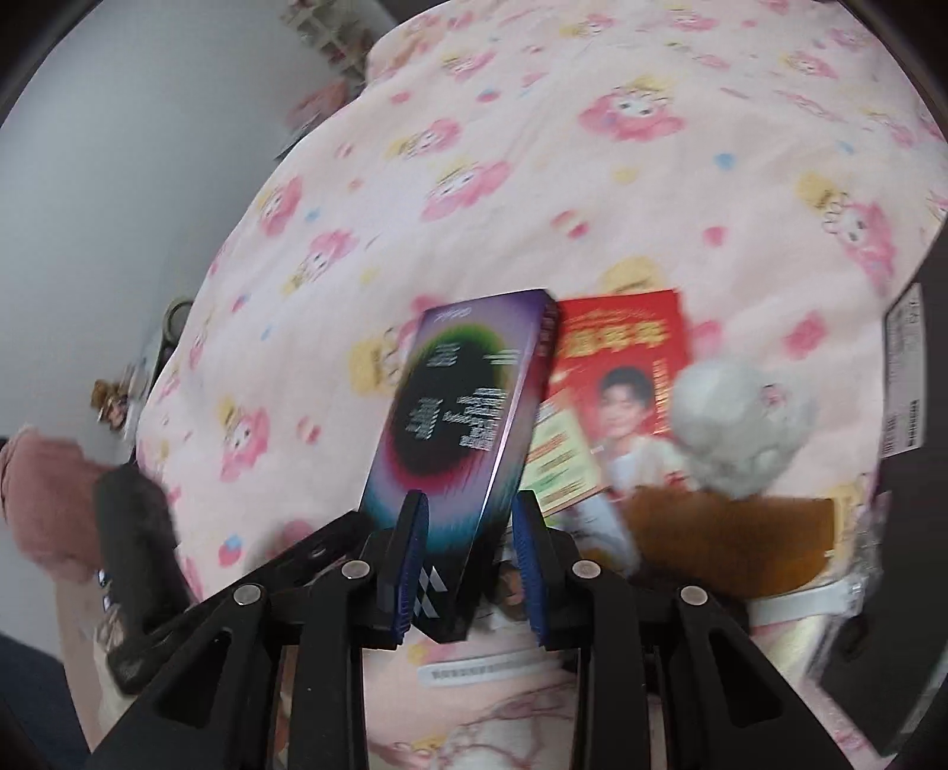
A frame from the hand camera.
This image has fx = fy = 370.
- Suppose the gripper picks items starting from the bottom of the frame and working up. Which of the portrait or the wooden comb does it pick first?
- the wooden comb
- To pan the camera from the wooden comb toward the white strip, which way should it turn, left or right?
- left
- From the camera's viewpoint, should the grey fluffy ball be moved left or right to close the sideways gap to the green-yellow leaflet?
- left
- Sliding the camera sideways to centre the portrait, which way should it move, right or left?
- right
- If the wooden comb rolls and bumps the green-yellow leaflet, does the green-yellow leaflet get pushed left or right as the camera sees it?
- left
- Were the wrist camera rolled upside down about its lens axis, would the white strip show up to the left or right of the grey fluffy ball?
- right
